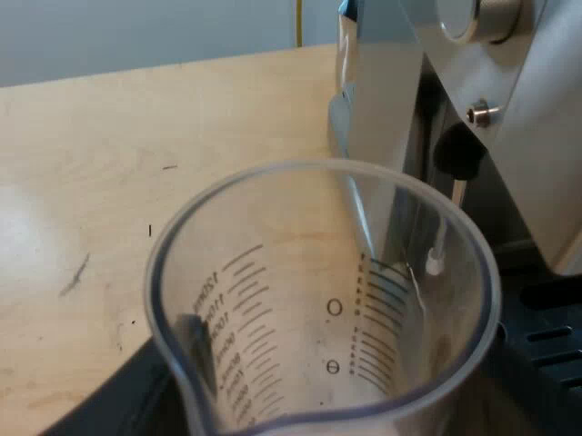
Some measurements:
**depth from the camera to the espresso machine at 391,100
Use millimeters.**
~315 mm

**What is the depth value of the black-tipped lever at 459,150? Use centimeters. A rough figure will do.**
~27 cm

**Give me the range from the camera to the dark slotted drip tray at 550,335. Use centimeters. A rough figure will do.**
~35 cm

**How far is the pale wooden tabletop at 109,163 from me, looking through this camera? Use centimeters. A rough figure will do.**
~51 cm

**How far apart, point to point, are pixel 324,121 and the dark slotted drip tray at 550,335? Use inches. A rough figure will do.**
~11 in

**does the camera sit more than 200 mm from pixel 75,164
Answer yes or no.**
Yes

